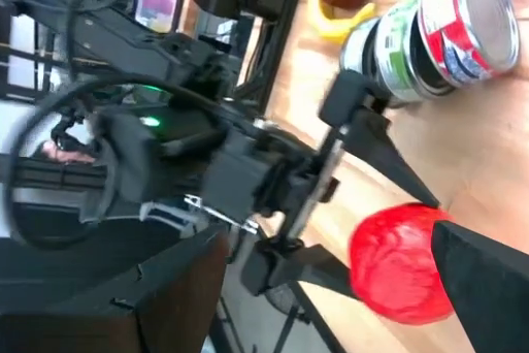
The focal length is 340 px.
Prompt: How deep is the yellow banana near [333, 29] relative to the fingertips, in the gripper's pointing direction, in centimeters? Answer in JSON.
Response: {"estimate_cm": 37.1}

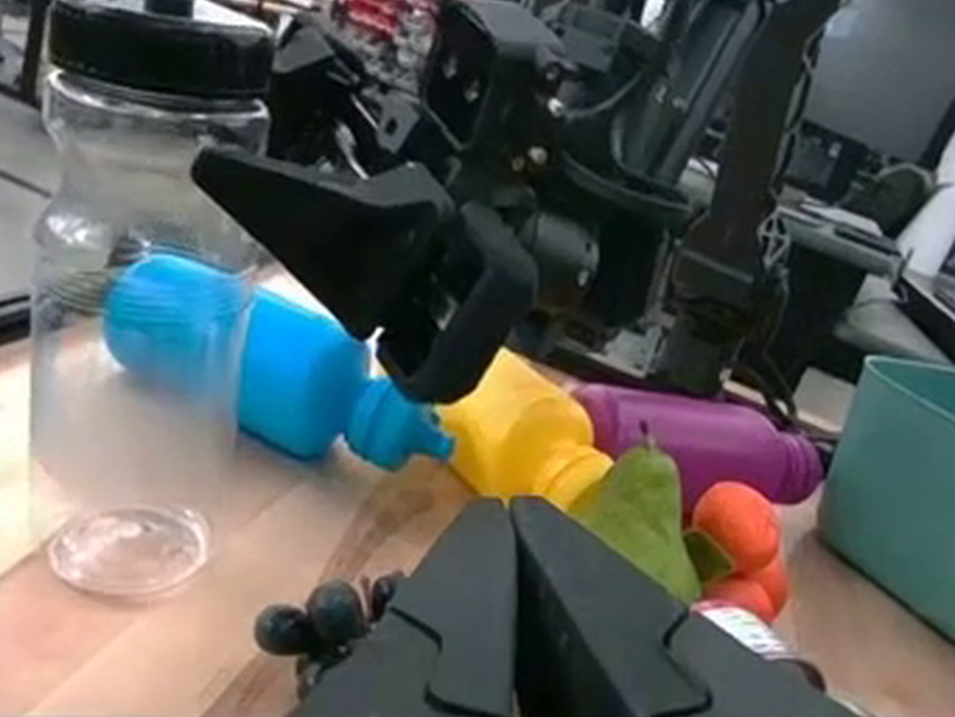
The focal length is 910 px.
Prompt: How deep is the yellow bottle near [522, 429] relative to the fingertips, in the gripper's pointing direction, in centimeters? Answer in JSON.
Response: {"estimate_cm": 33.4}

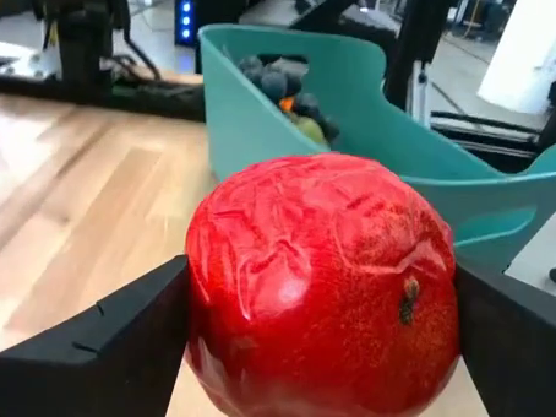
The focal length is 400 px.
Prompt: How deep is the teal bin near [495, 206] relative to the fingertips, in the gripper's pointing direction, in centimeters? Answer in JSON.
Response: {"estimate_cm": 6.7}

